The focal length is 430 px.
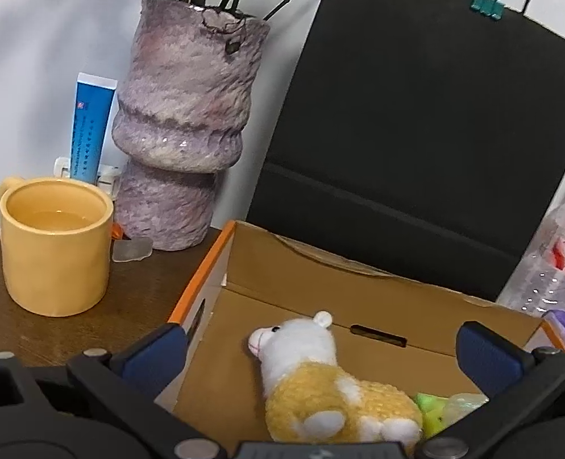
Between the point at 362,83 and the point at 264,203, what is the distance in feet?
0.436

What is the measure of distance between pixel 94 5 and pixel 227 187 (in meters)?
0.286

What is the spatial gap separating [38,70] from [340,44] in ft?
1.363

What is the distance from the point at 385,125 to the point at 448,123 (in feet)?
0.171

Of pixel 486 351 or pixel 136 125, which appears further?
pixel 136 125

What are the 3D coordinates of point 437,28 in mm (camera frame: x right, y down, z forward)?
(120, -160, 293)

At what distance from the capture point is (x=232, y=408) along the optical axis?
27.4 cm

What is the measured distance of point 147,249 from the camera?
15.93 inches

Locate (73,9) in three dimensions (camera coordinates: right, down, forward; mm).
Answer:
(-271, -272, 436)

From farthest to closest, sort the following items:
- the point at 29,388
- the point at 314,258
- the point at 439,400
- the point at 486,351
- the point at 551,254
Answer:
1. the point at 551,254
2. the point at 314,258
3. the point at 439,400
4. the point at 486,351
5. the point at 29,388

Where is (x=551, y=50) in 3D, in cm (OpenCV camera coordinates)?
(21.9, -14.9, 27.5)

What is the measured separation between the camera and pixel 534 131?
0.995 ft

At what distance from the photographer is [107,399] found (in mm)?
75

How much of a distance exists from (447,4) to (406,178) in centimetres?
15.0

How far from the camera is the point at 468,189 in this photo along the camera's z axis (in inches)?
13.14

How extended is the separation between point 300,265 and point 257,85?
204mm

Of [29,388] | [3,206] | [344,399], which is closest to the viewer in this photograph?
[29,388]

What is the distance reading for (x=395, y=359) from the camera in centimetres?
36.9

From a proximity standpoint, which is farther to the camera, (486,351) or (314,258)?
(314,258)

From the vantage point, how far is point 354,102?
1.070ft

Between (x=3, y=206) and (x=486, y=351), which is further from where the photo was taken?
(x=3, y=206)

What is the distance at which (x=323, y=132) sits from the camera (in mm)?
340

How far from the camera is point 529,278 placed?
17.84 inches
